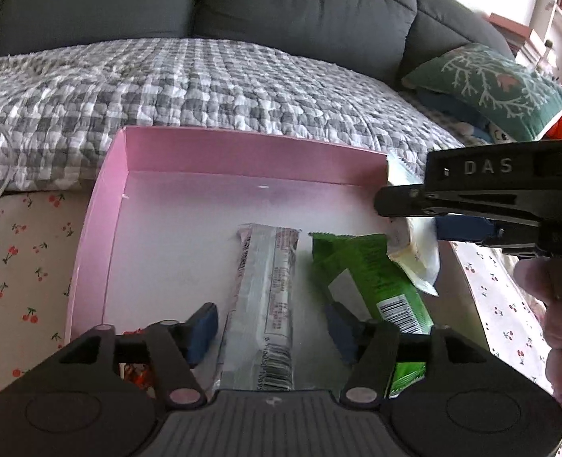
How far off is the pink box located at 115,191 from whoever took this picture?
A: 0.188 metres
B: 0.280 metres
A
How far off is the green bar located at 375,275 from whoever took this picture?
A: 0.119 metres
B: 0.241 metres
C: 0.344 metres
D: 0.169 metres
D
How far off is the white bar located at 265,287 from whoever took this picture?
A: 0.263 metres
B: 0.471 metres
C: 0.082 metres
D: 0.147 metres
D
How far off is the desk located at 26,279 from whoever took this picture?
A: 0.335 metres
B: 0.077 metres
C: 0.037 metres
D: 0.161 metres
D
How far off is the grey sofa located at 295,6 from whoever took this picture?
A: 0.262 metres
B: 0.555 metres
C: 0.124 metres
B
How far off is the point at 95,307 from whoever took this picture?
A: 0.068 metres
B: 0.139 metres
B
Is the point at 233,264 set back farther from the camera than the point at 142,313?
A: Yes
B: No
A
How far is the point at 84,204 located from the pink box located at 115,191?
A: 0.101 metres
B: 0.061 metres
C: 0.036 metres
D: 0.169 metres
B
